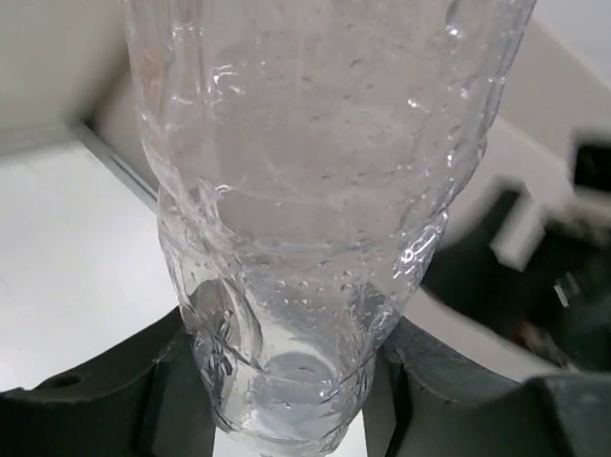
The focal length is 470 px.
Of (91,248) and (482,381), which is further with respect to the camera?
(91,248)

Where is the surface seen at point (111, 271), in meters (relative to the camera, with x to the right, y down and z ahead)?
(-0.244, 0.055, 0.595)

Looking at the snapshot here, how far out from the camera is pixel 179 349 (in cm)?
9.4

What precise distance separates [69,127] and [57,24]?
16.4 centimetres

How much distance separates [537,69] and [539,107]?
0.05 m

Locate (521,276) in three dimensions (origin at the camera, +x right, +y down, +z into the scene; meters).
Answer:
(0.138, 0.031, 0.300)

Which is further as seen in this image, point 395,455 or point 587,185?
point 587,185

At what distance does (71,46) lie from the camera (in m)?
0.67

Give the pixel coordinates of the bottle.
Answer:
[320,185]

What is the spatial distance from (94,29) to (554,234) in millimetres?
668

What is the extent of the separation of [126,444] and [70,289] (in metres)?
0.53

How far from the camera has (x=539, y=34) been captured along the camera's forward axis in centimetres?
57.1

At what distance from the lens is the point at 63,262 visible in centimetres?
55.9

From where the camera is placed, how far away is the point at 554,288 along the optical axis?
284 millimetres

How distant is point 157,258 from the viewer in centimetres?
66.2

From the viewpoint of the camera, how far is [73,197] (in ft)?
2.10

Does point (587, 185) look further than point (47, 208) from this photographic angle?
No

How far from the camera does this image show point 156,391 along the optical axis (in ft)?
0.27
